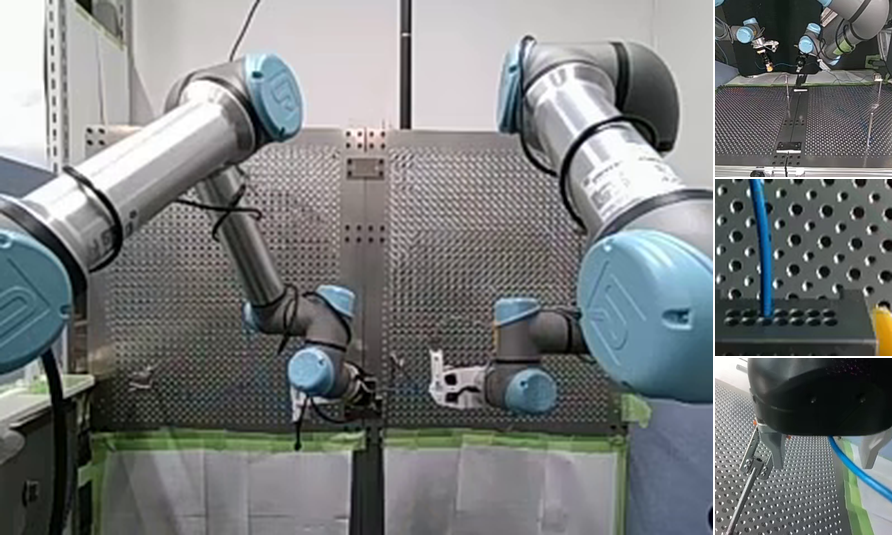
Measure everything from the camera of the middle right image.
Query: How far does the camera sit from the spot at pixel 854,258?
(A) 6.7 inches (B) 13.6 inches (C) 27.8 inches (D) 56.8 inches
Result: B
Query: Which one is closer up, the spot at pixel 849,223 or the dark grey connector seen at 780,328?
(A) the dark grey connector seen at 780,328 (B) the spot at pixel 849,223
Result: A
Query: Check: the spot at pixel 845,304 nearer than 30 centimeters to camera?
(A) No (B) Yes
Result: B
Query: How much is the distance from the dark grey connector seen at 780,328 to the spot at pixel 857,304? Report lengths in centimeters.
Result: 2.0 centimeters
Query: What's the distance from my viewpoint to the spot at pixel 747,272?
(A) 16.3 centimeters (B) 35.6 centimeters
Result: B
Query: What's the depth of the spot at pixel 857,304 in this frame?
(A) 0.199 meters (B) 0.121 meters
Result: B
